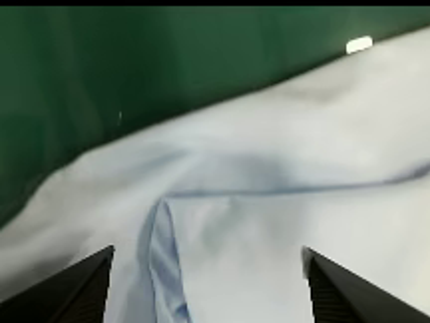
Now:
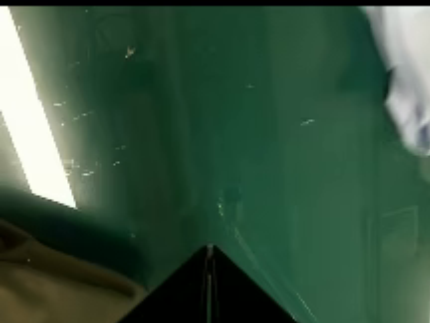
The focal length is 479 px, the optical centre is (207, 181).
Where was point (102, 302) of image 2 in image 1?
out of view
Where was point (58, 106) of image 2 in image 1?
out of view
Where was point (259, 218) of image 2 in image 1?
out of view
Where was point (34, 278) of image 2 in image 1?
out of view
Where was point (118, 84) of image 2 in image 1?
out of view
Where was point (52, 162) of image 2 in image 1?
out of view
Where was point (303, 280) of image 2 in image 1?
out of view
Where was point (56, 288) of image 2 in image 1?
out of view
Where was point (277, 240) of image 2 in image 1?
out of view
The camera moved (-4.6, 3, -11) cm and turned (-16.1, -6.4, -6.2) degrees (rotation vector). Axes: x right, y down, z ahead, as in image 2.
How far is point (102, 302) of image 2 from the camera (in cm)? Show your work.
In image 1: out of view, so can't triangulate
Depth by eye ~ 31.7 cm
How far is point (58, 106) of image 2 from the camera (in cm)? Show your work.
In image 1: out of view, so can't triangulate
Depth by eye ~ 30.8 cm
